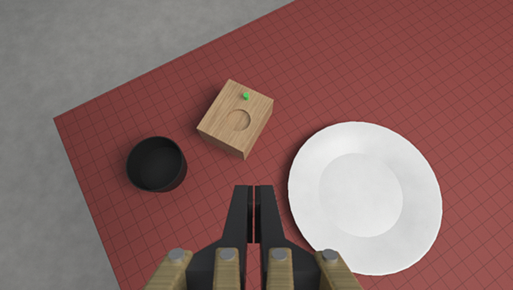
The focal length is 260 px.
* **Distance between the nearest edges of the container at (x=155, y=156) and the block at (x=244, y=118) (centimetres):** 3.4 cm
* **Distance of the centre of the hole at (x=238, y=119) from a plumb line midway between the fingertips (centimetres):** 13.9 cm
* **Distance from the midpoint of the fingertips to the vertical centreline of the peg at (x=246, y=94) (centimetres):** 17.1 cm
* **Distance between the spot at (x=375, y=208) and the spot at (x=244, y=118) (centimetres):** 22.3 cm
